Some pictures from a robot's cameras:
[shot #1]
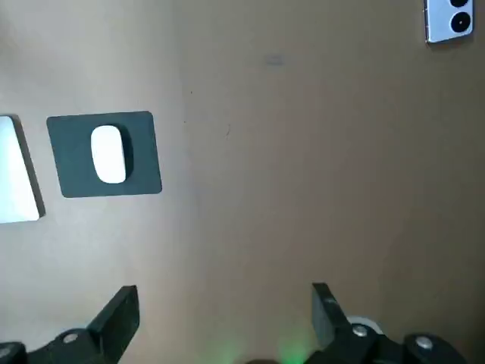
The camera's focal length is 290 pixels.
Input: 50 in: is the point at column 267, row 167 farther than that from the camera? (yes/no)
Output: No
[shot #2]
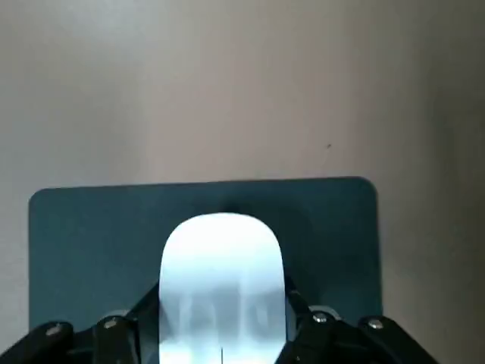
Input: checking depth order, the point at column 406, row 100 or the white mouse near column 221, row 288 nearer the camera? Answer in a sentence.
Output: Comparing the point at column 406, row 100 with the white mouse near column 221, row 288, the nearer to the camera is the white mouse near column 221, row 288.
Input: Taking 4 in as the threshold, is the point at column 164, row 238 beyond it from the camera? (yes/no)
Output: Yes
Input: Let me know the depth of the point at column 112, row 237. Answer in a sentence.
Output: The distance between the lens and the point at column 112, row 237 is 7.0 in.
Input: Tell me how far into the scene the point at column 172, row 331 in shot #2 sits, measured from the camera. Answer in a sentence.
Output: The point at column 172, row 331 in shot #2 is at a depth of 5.0 in.
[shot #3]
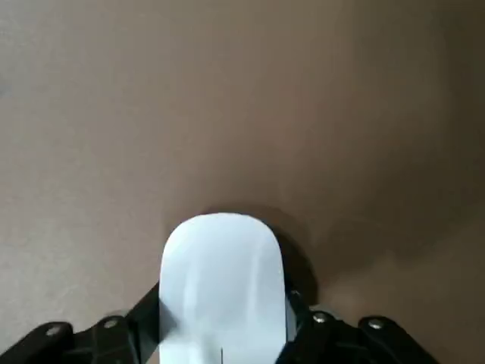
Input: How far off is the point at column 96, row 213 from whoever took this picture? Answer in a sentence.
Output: From the lens, the point at column 96, row 213 is about 5.8 in away.
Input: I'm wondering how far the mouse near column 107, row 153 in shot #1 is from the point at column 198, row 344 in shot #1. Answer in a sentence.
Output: In the real scene, the point at column 198, row 344 in shot #1 and the mouse near column 107, row 153 in shot #1 are separated by 19.0 in, point to point.
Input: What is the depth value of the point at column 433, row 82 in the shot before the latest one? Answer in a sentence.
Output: The camera sees the point at column 433, row 82 in the shot before the latest one at a depth of 6.5 in.
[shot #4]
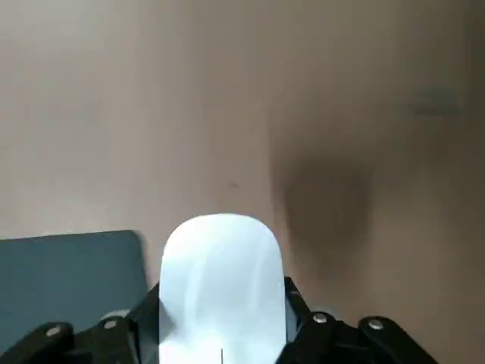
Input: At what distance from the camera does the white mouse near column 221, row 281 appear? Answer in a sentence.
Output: Along the camera's viewing axis, the white mouse near column 221, row 281 is 5.3 in out.
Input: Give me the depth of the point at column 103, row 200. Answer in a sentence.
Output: Along the camera's viewing axis, the point at column 103, row 200 is 9.3 in out.
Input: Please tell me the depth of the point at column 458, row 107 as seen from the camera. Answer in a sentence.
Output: The camera sees the point at column 458, row 107 at a depth of 8.4 in.
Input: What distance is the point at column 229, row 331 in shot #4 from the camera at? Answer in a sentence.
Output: Along the camera's viewing axis, the point at column 229, row 331 in shot #4 is 5.1 in out.
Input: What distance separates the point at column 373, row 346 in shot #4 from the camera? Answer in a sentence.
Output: The point at column 373, row 346 in shot #4 sits 3.6 in from the camera.
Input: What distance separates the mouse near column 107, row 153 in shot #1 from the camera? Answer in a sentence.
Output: The mouse near column 107, row 153 in shot #1 lies at roughly 22.2 in from the camera.
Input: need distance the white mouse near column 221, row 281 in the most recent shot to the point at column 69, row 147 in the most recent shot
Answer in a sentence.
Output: The straight-line distance between the white mouse near column 221, row 281 in the most recent shot and the point at column 69, row 147 in the most recent shot is 7.0 in.
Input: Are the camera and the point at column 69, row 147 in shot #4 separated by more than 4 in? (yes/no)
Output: Yes
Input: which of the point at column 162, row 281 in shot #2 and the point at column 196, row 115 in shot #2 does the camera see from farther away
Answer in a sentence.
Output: Of the point at column 162, row 281 in shot #2 and the point at column 196, row 115 in shot #2, the one with the larger depth is the point at column 196, row 115 in shot #2.
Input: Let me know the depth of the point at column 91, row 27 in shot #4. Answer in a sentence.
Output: The distance between the camera and the point at column 91, row 27 in shot #4 comes out to 8.8 in.
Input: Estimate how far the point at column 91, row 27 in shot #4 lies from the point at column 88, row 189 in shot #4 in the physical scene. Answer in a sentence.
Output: The point at column 88, row 189 in shot #4 and the point at column 91, row 27 in shot #4 sit about 4.9 in from each other.
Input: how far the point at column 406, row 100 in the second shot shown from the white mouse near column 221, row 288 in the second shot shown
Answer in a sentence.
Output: The distance separating the point at column 406, row 100 in the second shot shown and the white mouse near column 221, row 288 in the second shot shown is roughly 5.7 in.
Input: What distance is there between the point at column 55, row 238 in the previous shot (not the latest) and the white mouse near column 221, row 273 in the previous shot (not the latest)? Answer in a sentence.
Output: Measured point to point, the point at column 55, row 238 in the previous shot (not the latest) and the white mouse near column 221, row 273 in the previous shot (not the latest) are 3.5 in apart.
